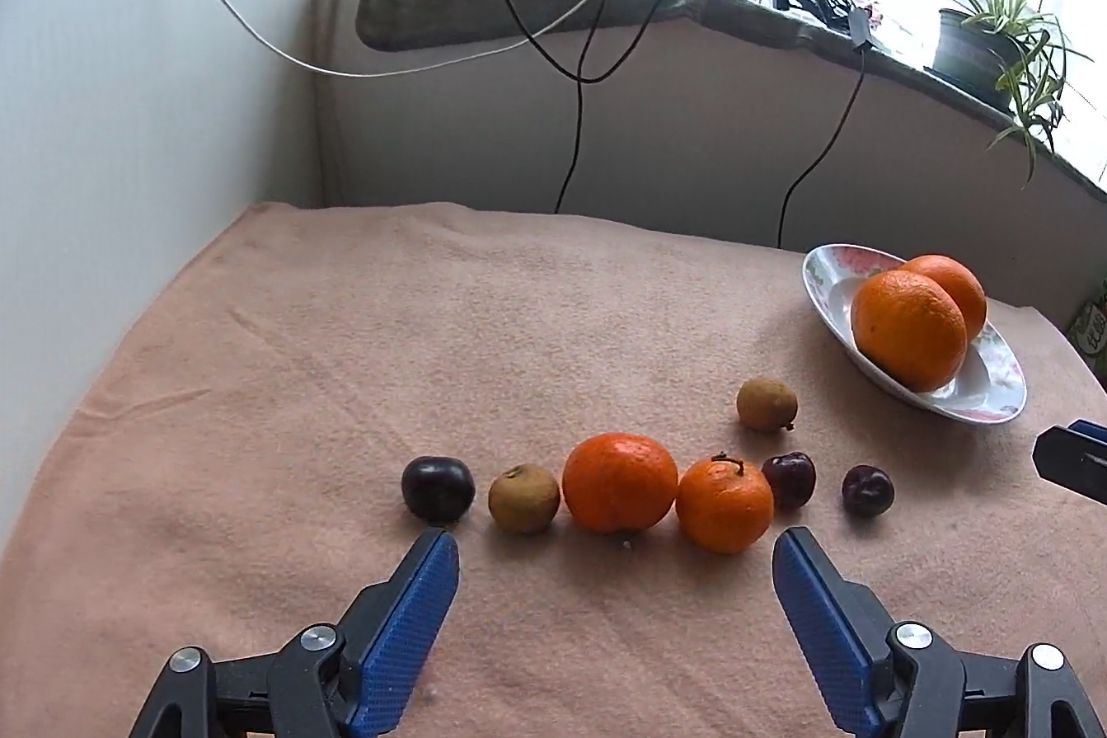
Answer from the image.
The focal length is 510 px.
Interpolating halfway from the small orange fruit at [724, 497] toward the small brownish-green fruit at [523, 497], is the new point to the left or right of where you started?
left
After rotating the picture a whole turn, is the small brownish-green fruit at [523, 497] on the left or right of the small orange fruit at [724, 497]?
left
